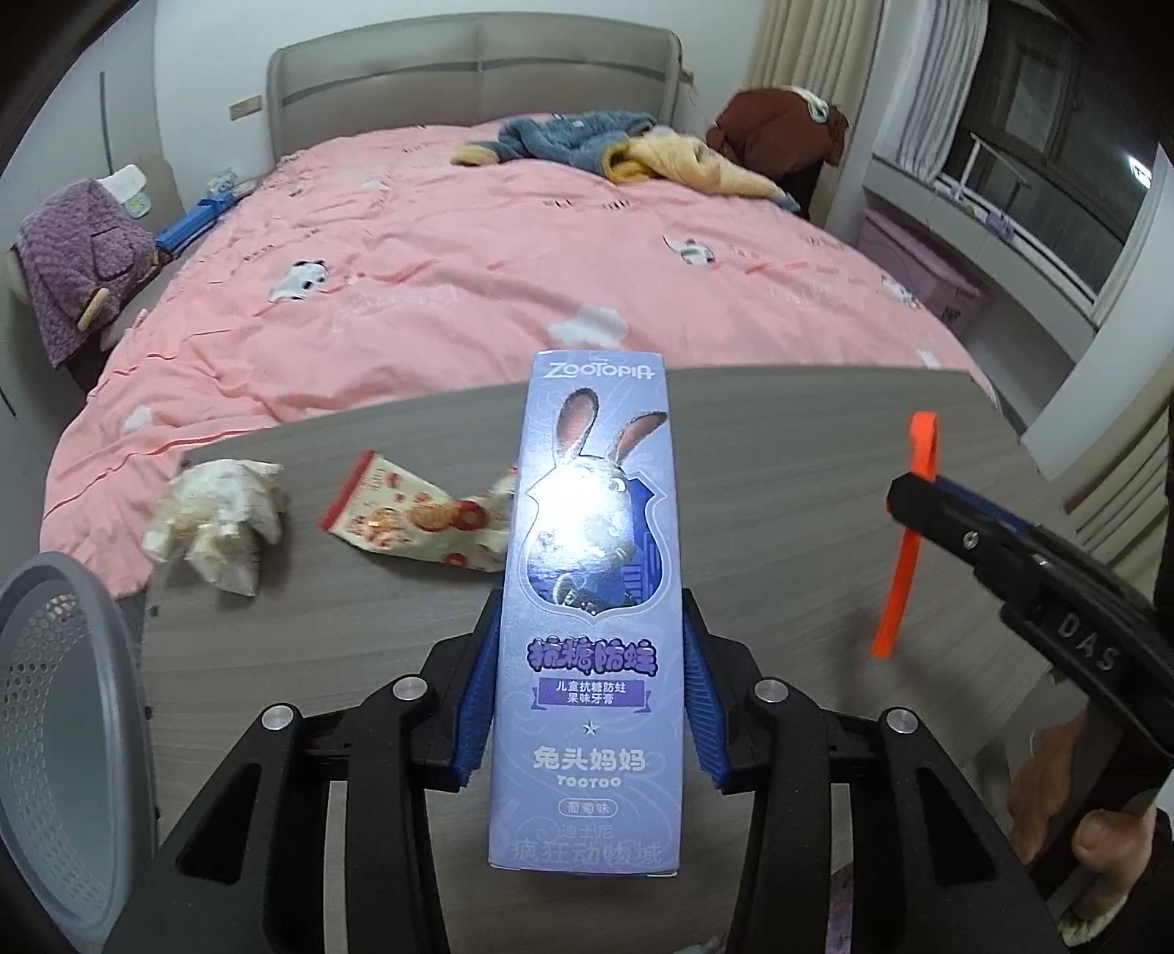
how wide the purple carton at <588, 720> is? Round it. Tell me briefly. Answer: About 4 cm across.
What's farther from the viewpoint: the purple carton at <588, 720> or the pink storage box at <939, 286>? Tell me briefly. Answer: The more distant is the pink storage box.
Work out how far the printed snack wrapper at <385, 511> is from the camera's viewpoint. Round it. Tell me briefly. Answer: I'd estimate 20 cm.
